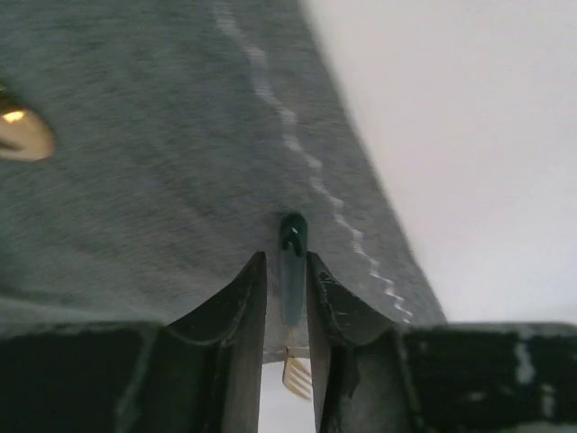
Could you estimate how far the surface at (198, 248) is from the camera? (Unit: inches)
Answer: About 7 in
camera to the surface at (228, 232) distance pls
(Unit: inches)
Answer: About 7 in
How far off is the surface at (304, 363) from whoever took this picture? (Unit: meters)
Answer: About 0.28 m
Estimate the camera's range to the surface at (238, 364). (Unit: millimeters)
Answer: About 74 mm
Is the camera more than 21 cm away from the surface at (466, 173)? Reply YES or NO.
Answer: NO
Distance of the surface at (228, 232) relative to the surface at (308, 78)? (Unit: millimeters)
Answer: About 84 mm
